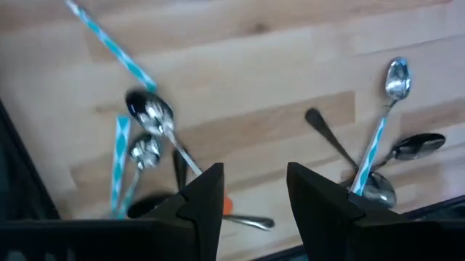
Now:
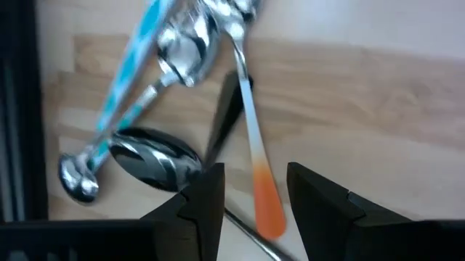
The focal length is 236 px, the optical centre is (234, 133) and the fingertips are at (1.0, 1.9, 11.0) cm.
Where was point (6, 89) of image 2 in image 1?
[35, 210]
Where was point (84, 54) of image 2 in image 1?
[80, 175]
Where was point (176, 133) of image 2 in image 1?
[158, 190]
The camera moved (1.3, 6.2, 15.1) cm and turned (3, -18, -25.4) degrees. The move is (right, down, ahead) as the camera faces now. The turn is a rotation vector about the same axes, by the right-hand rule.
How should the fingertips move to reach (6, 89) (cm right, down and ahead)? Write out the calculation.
In image 1: (35, 210)
Lens distortion: small
With the camera's turn undone = (35, 210) rotated by (-3, 18, 25.4) degrees = (123, 145)
Shift in x = 123 - 6 = 117 px
Pixels from centre = 123 - 234 = -111 px
Depth = (focal length · move right - pixels from centre · move ahead) / shift = (236 · 1.3 - (-111) · 15.1) / 117 = (306.8 - (-1676.1)) / 117 = 1982.9 / 117 = 16.9 cm
Right of the camera ≈ -16.5 cm
Down from the camera ≈ -3.2 cm
Offset = (right, down, depth) - fingertips = (-16.5, -3.2, 16.9) - (1.0, 1.9, 11.0) = (-17.5, -5.1, 5.9) cm
Between the fingers? no
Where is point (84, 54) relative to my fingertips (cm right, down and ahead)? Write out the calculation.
In image 1: (80, 175)
Lens distortion: small
With the camera's turn undone = (80, 175) rotated by (-3, 18, 25.4) degrees = (163, 135)
Shift in y = 135 - 54 = 81 px
Pixels from centre = 135 - 133 = 2 px
Depth = (focal length · move down - pixels from centre · move ahead) / shift = (236 · 6.2 - 2 · 15.1) / 81 = (1463.2 - 30.2) / 81 = 1433 / 81 = 17.7 cm
Right of the camera ≈ -11.4 cm
Down from the camera ≈ -6.0 cm
Offset = (right, down, depth) - fingertips = (-11.4, -6.0, 17.7) - (1.0, 1.9, 11.0) = (-12.4, -7.9, 6.7) cm
Between the fingers? no
